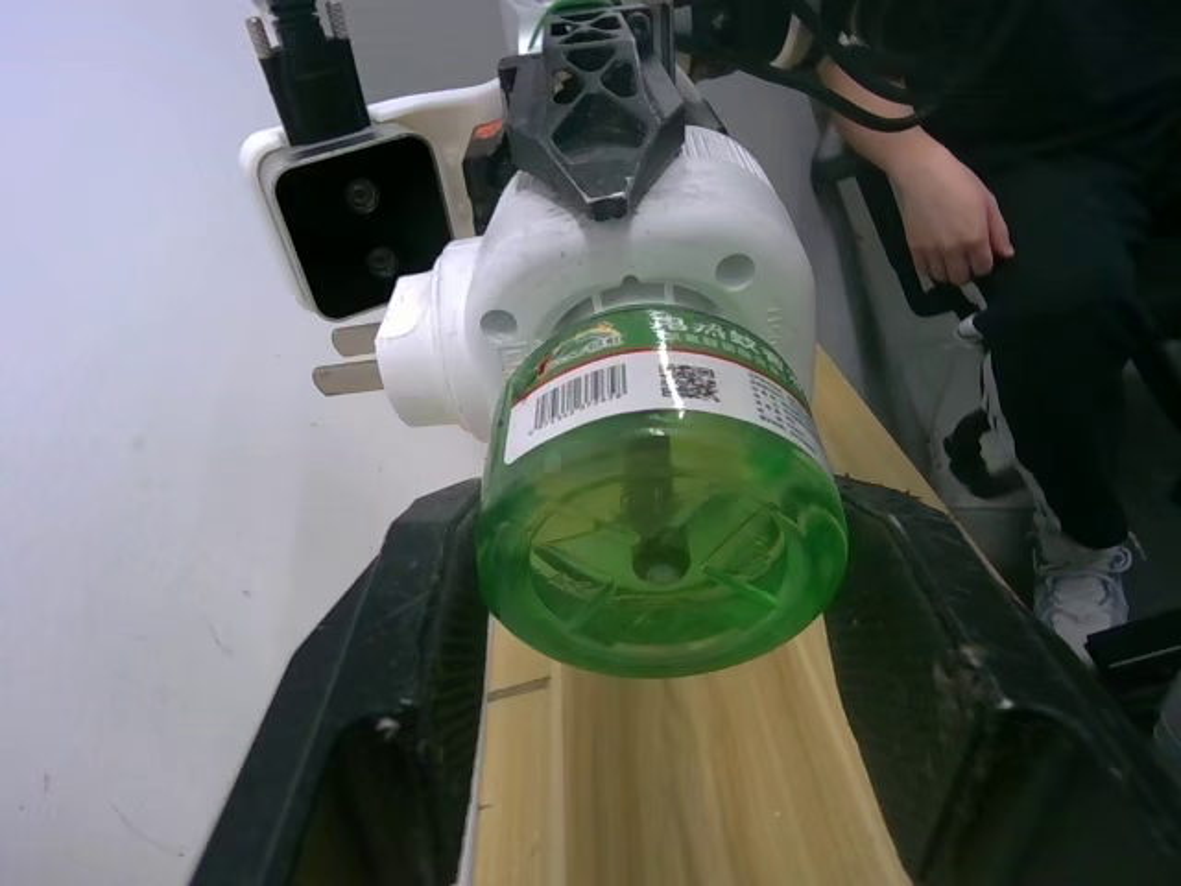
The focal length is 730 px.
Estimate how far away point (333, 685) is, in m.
0.062
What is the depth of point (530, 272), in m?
0.103
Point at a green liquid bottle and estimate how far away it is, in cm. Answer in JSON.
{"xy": [661, 536], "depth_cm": 8.0}
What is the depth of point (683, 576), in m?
0.084
